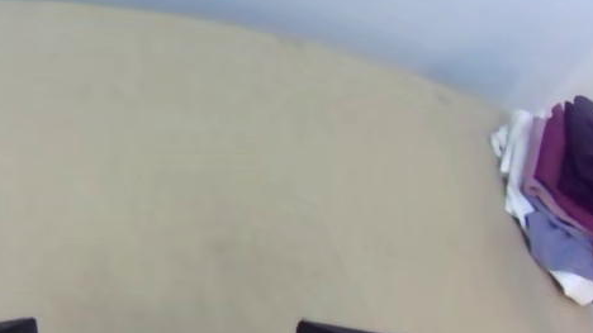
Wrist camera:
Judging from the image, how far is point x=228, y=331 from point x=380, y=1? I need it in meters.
0.522 m
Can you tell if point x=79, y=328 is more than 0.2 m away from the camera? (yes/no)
yes
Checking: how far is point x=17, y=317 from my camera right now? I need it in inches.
9.2 in
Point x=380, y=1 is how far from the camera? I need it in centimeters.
62.8 cm
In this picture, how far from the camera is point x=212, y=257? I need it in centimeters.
34.0 cm
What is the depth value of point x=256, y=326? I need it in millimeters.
326 mm
